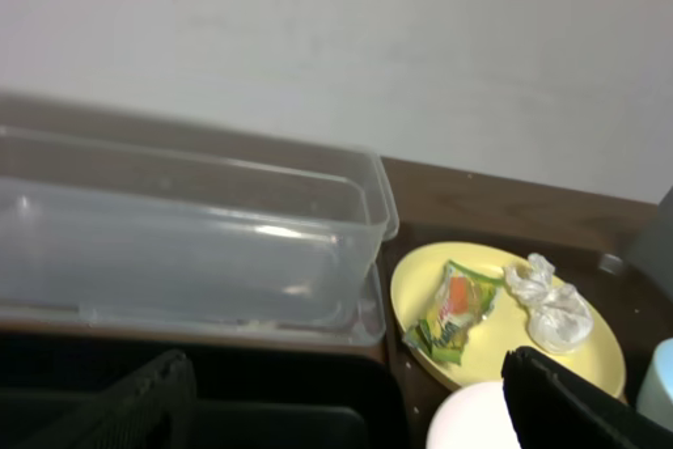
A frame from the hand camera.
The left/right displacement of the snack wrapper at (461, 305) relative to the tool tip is 0.096 m to the right.
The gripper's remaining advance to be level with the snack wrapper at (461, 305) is 0.217 m.
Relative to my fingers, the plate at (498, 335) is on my right.
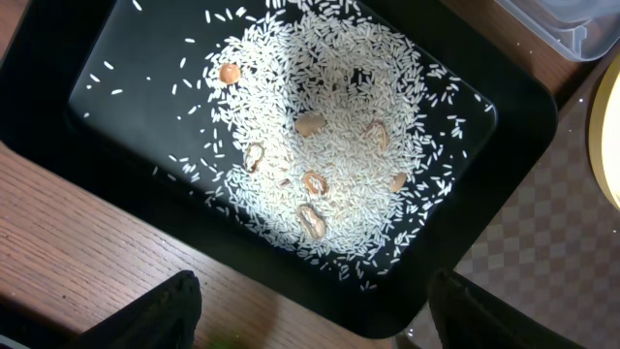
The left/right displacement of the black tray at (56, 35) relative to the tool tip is 0.136 m to the left.
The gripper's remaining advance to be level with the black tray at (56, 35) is 0.110 m.
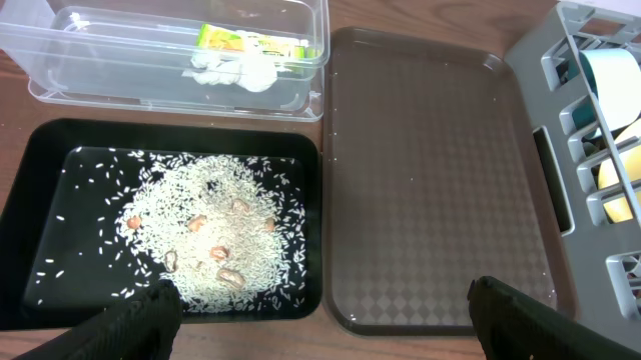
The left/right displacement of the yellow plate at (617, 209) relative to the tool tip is 0.314 m to the right.
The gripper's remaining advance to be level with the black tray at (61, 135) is 0.237 m.
